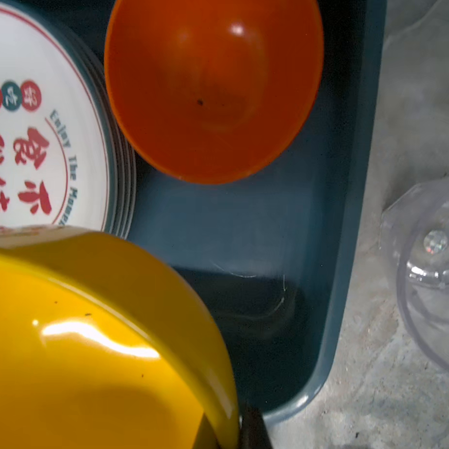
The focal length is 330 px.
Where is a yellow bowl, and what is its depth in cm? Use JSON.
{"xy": [37, 362], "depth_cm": 12.7}
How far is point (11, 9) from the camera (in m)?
0.194
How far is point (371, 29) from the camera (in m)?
0.134
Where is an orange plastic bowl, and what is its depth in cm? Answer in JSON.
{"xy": [215, 38], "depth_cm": 19.5}
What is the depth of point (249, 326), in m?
0.239
